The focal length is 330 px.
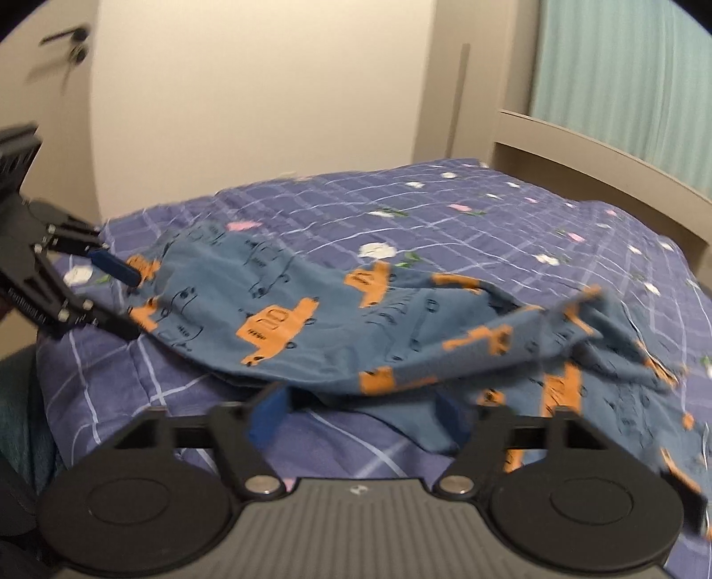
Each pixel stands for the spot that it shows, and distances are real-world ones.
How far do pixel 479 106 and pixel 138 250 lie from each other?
6.186 ft

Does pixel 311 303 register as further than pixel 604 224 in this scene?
No

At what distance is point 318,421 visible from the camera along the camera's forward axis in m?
0.181

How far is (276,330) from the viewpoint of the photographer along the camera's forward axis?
25.2 centimetres

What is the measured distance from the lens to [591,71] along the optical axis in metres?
1.276

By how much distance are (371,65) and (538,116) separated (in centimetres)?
114.0

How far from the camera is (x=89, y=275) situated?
293mm

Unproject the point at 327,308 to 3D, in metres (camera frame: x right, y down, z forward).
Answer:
(-0.028, 0.000, 0.287)

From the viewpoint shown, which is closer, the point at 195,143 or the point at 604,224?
the point at 604,224

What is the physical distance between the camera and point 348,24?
1182 mm

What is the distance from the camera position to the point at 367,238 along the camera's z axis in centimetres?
43.9

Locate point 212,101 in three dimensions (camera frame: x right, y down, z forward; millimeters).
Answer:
(-592, -825, 1034)

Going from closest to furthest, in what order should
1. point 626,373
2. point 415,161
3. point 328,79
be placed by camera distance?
1. point 626,373
2. point 328,79
3. point 415,161

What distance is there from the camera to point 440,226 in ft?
1.740

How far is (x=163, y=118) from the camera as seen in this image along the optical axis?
939 millimetres

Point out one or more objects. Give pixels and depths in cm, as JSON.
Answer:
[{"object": "pants", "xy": [338, 320], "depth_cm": 27.3}, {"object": "bed", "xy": [489, 214], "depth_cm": 64.1}]

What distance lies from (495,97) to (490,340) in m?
1.864

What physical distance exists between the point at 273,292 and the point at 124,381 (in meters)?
0.151
